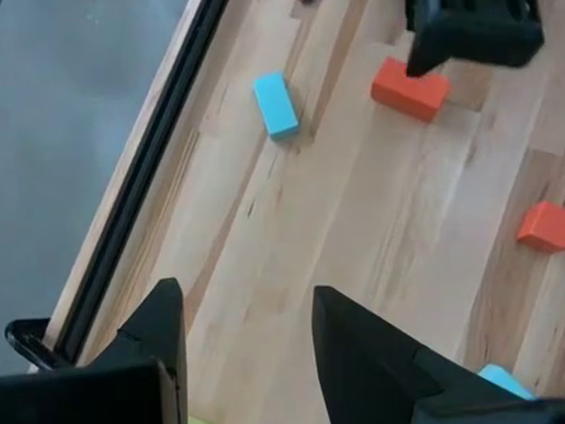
[request] Determine whether the spot at pixel (112, 101) or the spot at pixel (491, 374) is closer to the camera.
[reply] the spot at pixel (491, 374)
[request] Depth to the spot at pixel (264, 340), please. Report lengths in cm.
[reply] approx. 40.7 cm
[request] Need the closer of the spot at pixel (20, 243) and the spot at pixel (136, 136) to the camera.
[reply] the spot at pixel (136, 136)
[request] Are the camera and the spot at pixel (98, 263) separated by more than 20 cm? True or false?
[reply] true
[request] How far does the spot at pixel (20, 243) sit from the spot at pixel (98, 263)? Report lengths in cm.
[reply] approx. 121.2 cm
